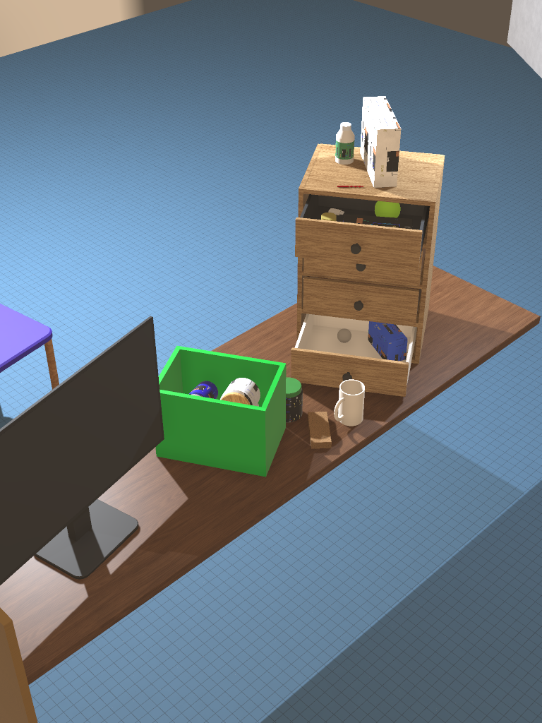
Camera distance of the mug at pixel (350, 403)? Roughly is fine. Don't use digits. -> two hundred seventy-one centimetres
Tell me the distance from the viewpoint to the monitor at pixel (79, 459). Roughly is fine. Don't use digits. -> two hundred twenty-nine centimetres
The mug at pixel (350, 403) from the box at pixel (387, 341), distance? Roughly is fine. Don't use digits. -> twenty-nine centimetres
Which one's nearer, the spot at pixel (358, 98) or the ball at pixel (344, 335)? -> the ball at pixel (344, 335)
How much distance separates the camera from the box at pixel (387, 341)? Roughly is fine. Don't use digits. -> two hundred ninety-one centimetres
